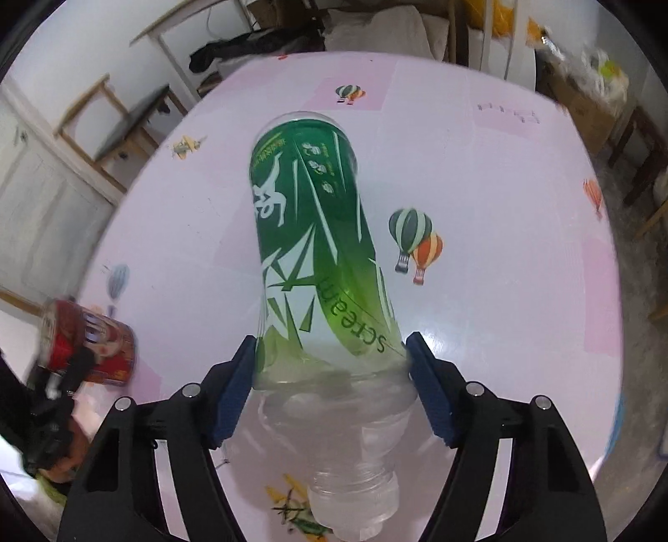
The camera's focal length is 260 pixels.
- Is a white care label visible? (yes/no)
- no
- Taking depth into account, what's the distance between the green label at pixel (317, 259) and the surface at (165, 146)? Reply in plain English.
- About 15 inches, straight-line.
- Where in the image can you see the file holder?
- I can't tell, because I don't see any file holder.
